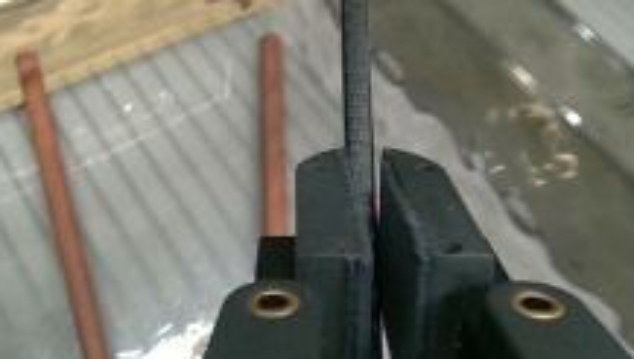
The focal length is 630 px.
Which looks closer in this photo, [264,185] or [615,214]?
[615,214]

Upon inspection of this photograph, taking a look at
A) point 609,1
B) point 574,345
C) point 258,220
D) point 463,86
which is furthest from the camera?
point 609,1

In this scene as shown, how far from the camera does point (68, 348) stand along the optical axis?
180 millimetres

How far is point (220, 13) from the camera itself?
0.253m

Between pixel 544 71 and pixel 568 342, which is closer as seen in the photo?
pixel 568 342

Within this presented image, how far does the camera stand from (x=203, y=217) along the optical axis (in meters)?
0.206

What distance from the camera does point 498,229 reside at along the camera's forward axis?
192 millimetres

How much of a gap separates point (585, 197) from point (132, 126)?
14.8 cm

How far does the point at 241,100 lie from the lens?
233 millimetres

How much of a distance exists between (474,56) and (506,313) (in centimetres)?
11.1

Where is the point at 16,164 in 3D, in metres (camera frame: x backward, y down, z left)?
(-0.208, -0.005, 0.100)

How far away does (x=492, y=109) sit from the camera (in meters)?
0.170

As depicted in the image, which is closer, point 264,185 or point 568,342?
point 568,342

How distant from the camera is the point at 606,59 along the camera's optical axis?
0.164 metres

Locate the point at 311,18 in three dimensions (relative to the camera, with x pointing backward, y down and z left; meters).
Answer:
(-0.241, -0.062, 0.002)

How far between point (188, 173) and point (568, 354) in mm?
167

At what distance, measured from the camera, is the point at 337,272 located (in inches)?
3.00

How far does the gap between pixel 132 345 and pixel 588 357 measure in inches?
5.84

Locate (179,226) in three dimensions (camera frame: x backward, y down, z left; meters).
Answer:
(-0.204, 0.015, 0.044)

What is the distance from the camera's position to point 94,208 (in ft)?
0.667

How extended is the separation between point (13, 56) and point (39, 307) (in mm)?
89

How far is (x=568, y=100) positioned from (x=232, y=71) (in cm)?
12.1

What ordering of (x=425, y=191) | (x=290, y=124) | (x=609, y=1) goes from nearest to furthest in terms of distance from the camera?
1. (x=425, y=191)
2. (x=290, y=124)
3. (x=609, y=1)
